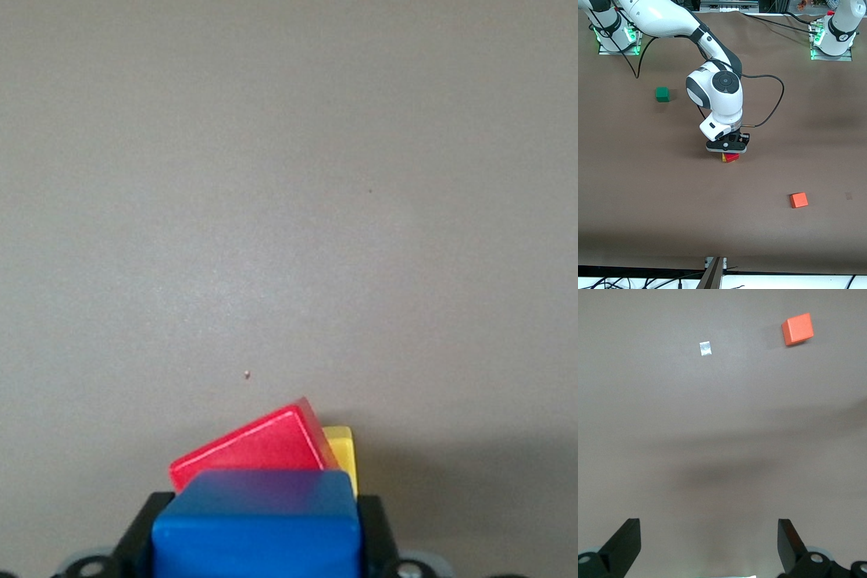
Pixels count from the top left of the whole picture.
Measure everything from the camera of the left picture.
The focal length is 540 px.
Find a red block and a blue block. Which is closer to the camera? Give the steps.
Red block: at (251, 446), depth ≈ 18.2 cm
Blue block: at (256, 555), depth ≈ 12.0 cm
Depths: 12.0 < 18.2
Closer: blue block
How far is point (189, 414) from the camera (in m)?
0.280
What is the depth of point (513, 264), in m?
0.276
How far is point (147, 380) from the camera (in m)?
0.283
